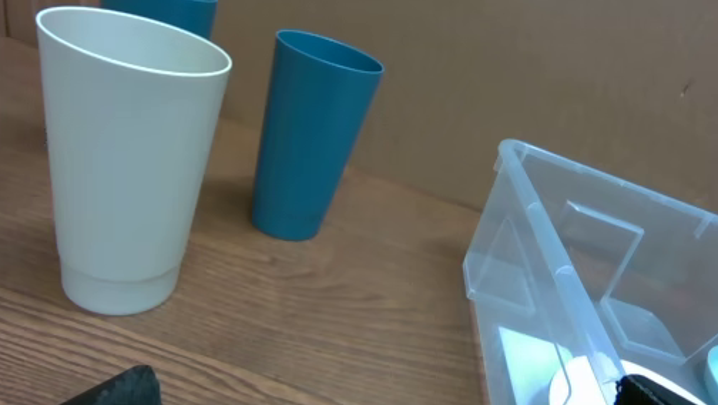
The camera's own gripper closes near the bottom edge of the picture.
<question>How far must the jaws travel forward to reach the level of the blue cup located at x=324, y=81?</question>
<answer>28.1cm more.</answer>
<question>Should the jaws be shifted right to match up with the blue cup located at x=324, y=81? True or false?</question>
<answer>false</answer>
